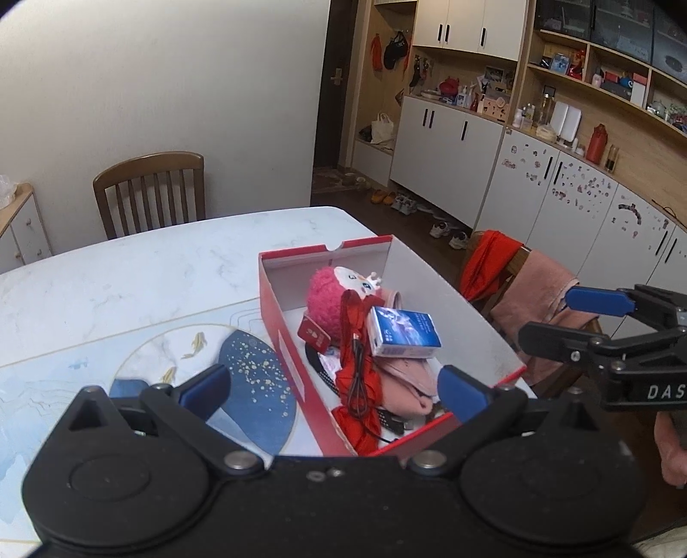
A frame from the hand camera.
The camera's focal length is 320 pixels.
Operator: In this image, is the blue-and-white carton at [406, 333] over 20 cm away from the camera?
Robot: Yes.
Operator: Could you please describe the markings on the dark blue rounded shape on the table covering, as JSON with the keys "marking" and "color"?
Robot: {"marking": "speckles", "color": "gold"}
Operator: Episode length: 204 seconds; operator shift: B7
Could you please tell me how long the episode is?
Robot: The episode is 204 seconds long.
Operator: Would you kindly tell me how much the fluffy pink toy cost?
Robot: I'm sorry, but I can't tell the toy's price from this photo.
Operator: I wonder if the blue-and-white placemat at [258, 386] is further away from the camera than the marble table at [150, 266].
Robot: No.
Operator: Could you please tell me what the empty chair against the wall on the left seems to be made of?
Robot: Brown wood
